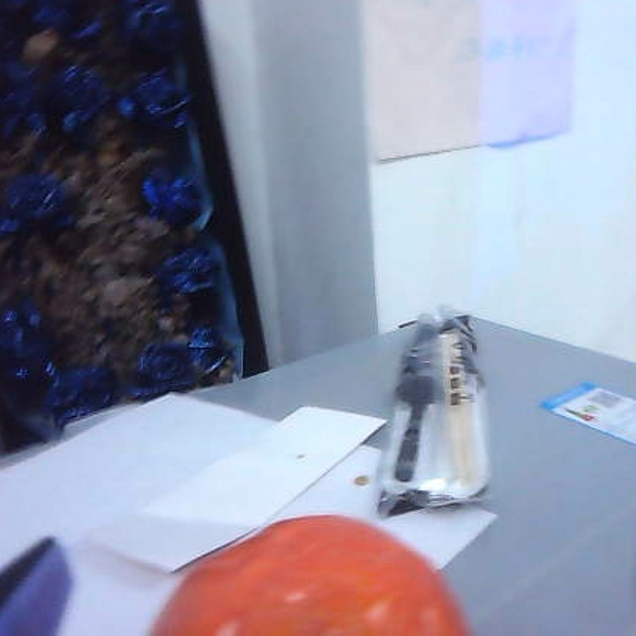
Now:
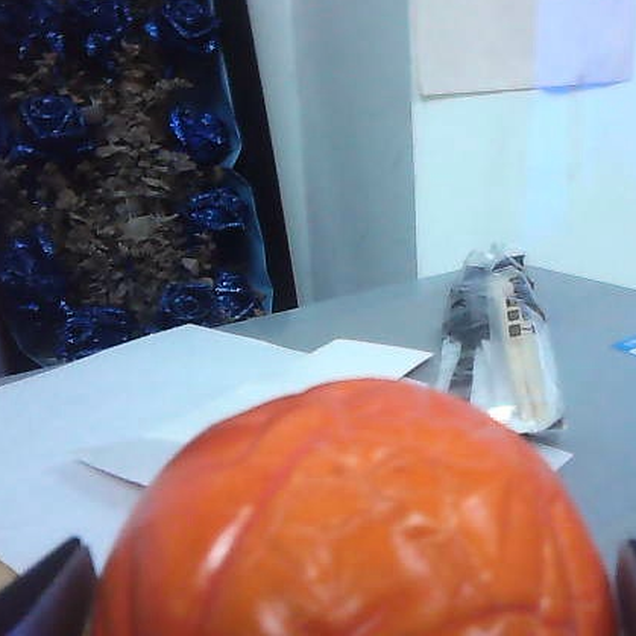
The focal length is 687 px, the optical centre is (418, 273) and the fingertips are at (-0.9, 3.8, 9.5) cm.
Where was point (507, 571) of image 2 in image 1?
out of view
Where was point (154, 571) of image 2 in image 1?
out of view
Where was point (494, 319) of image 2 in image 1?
[438, 388]
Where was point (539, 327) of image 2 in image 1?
[477, 393]
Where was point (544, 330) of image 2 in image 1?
[481, 395]
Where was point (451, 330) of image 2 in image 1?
[402, 395]
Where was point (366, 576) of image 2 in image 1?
out of view
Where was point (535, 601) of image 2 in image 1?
out of view
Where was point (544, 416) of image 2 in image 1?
[473, 485]
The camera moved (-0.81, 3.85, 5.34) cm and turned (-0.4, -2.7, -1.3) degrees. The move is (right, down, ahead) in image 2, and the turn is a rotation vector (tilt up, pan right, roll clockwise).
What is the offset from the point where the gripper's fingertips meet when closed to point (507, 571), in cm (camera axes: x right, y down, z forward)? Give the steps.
Match in image 1: out of view, so can't triangulate
Estimated depth: about 7.5 cm
Right of the camera = (x - centre x) * depth / focal length = (507 - 418) * 7.5 / 687 = 1.0 cm
Down from the camera = (y - centre y) * depth / focal length = (571 - 273) * 7.5 / 687 = 3.3 cm
Offset = (right, down, depth) - fingertips = (1.0, 3.3, 7.5) - (-0.9, 3.8, 9.5) = (1.9, -0.5, -2.0) cm
If I closed now, would that point be between the fingertips? maybe
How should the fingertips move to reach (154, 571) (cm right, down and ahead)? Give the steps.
Match in image 1: out of view, so can't triangulate
Estimated depth: about 7.6 cm
Right of the camera = (x - centre x) * depth / focal length = (154 - 418) * 7.6 / 687 = -2.9 cm
Down from the camera = (y - centre y) * depth / focal length = (571 - 273) * 7.6 / 687 = 3.3 cm
Offset = (right, down, depth) - fingertips = (-2.9, 3.3, 7.6) - (-0.9, 3.8, 9.5) = (-2.0, -0.5, -1.9) cm
If I closed now, would that point be between the fingertips? maybe
